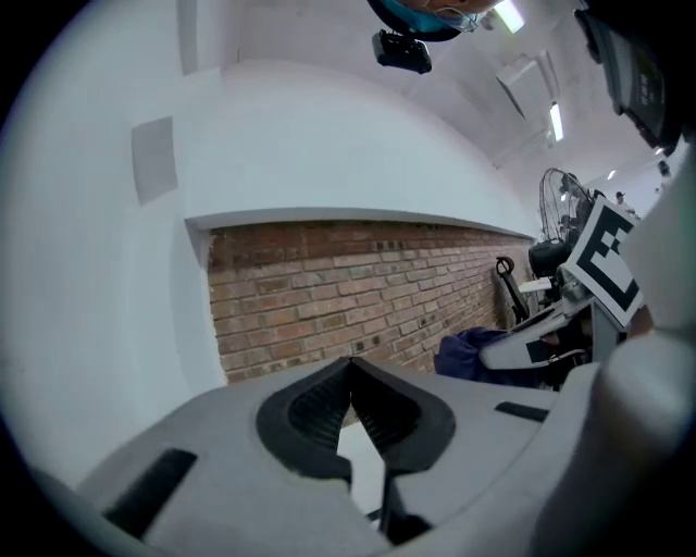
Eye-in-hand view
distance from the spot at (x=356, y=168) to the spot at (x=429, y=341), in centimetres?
roughly 89.9 centimetres
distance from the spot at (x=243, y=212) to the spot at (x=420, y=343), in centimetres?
roughly 91.9 centimetres
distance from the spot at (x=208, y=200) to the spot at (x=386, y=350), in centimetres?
roughly 86.9 centimetres
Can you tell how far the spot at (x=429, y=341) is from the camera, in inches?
roughly 30.4 inches
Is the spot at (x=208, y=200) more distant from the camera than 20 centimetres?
yes
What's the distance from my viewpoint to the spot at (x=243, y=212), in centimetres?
roughly 44.3 centimetres
